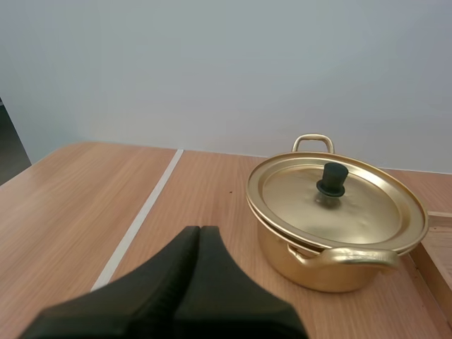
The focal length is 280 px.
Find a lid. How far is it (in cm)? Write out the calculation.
Position in the image: (328, 200)
Opposite edges: (264, 161), (407, 249)
Size in pixels = √((407 − 264)² + (249 − 161)²) = 168 px
Actual size ≈ 16.8 cm
Distance = focal length × actual size ÷ size in pixels = 280 × 16.8 ÷ 168 = 28.0 cm
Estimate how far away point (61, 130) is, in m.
0.522
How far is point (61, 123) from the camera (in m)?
0.514
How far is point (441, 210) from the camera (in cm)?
37.7
